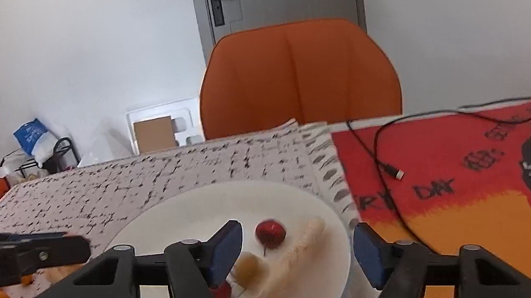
How much is the width of the small red fruit at (269, 232)? Answer in inches. No need to be exact. Leave out the unit.
1
I need the actual distance from the small red fruit at (269, 232) to the white plate at (192, 215), not the on-screen one. Answer in inches. No need to be exact. Leave out the unit.
3
At what distance from the camera does the small red fruit at (269, 232) appear? Answer in inches. No need to be exact. Leave out the unit.
10
